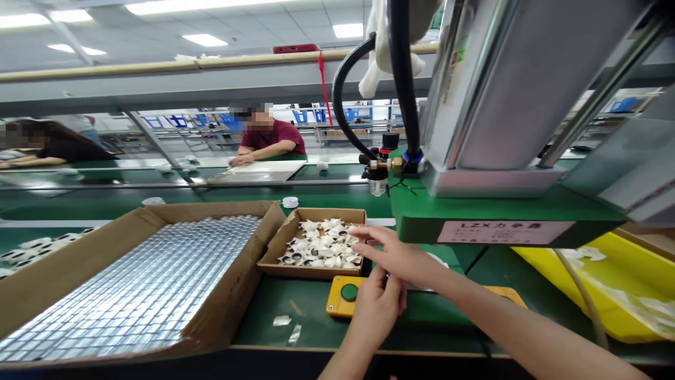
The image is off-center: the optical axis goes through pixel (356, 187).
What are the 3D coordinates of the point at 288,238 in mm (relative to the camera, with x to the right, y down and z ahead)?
(-179, 179, 438)

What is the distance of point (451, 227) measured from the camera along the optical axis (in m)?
0.106

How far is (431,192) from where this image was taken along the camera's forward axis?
4.76 inches

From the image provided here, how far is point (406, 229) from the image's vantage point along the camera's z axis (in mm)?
115

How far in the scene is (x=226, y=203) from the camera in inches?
18.92

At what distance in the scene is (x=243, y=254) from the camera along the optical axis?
0.991ft

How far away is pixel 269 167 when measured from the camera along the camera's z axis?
105.6 centimetres

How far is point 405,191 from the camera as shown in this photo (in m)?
0.129

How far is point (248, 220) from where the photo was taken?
473 millimetres

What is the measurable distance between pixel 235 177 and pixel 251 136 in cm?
76.5

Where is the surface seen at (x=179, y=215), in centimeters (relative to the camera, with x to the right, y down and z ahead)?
(-53.7, 11.4, 50.2)

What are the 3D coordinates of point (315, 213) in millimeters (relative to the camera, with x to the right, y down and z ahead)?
(-125, 108, 507)

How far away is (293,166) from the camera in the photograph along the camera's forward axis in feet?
3.411
